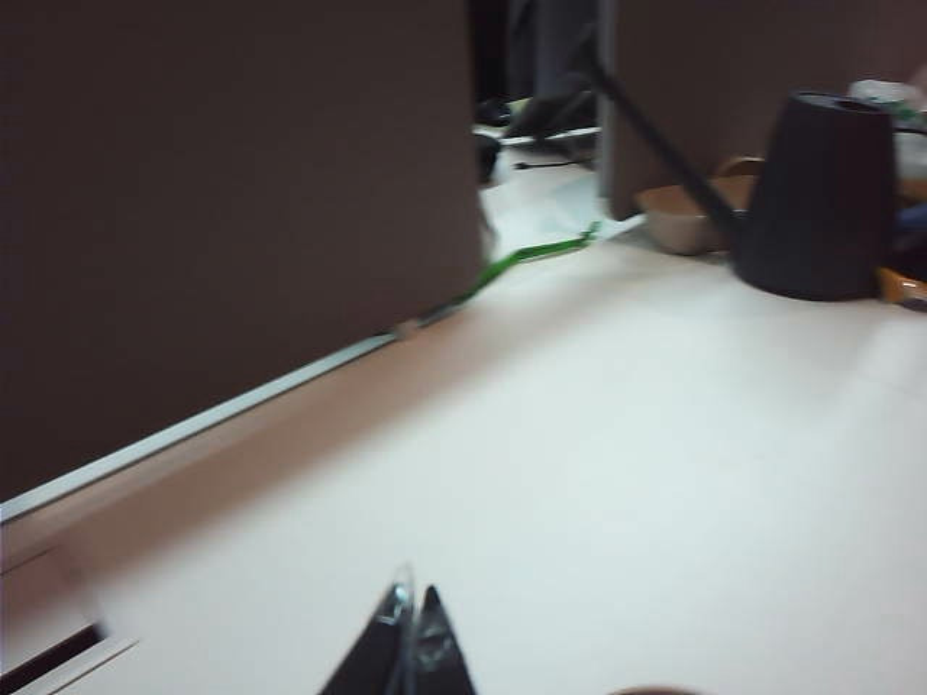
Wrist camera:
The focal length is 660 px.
The dark tapered container at (x=829, y=196) vs the shallow bowl at (x=690, y=216), which is nearer the lens?

The dark tapered container.

